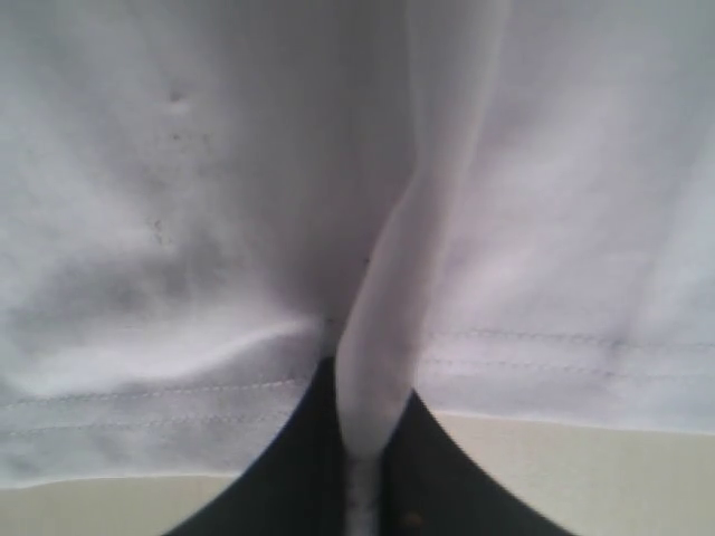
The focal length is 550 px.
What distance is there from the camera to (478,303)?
0.120 meters

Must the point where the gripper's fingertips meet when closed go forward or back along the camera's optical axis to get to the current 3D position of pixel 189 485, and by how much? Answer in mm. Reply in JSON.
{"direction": "forward", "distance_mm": 28}

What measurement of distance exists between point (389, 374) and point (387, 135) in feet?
0.151

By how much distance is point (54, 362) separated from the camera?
125 mm

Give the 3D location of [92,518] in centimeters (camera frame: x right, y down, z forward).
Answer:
(-7.3, 7.6, 15.5)

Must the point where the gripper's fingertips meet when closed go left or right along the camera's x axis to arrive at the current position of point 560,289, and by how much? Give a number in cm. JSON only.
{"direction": "right", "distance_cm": 4.4}

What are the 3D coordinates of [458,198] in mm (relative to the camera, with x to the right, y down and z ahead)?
(20, -10, 110)

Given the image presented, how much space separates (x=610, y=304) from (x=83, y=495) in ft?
0.476

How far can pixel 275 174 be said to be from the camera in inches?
4.19

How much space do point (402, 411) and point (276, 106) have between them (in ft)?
0.191

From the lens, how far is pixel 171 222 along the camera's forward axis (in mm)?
111

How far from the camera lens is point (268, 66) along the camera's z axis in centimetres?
9.8

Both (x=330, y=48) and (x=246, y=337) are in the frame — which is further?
(x=246, y=337)

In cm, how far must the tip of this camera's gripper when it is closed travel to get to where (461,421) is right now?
3.3

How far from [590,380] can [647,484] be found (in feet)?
0.123

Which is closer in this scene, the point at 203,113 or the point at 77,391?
the point at 203,113

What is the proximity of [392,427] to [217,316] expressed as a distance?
0.051 m

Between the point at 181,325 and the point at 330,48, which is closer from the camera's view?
the point at 330,48

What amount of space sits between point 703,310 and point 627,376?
2.1cm

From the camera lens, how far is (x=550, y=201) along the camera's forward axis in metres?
0.110

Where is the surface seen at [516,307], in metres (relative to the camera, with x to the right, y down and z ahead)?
(0.035, 0.013, 0.120)

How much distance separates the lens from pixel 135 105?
0.332 ft

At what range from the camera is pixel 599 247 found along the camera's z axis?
0.114 m

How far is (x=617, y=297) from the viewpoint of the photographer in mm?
119

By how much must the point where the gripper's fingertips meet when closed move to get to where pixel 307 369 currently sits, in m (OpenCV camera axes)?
(-0.010, -0.005, 0.002)
